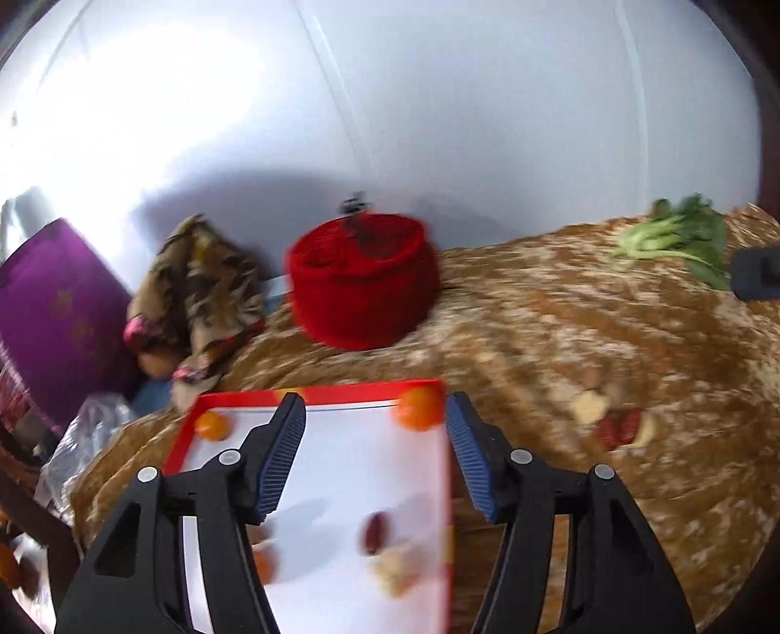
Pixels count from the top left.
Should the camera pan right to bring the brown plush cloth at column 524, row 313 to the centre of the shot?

yes

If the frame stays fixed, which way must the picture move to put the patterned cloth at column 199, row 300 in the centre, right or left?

right

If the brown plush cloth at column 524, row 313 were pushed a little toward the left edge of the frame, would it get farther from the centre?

no

